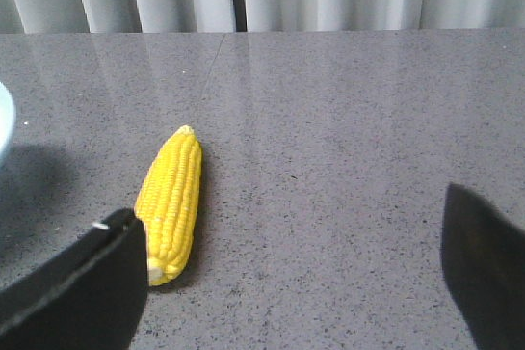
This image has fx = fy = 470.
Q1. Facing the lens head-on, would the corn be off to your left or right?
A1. right

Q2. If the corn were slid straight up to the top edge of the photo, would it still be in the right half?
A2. no

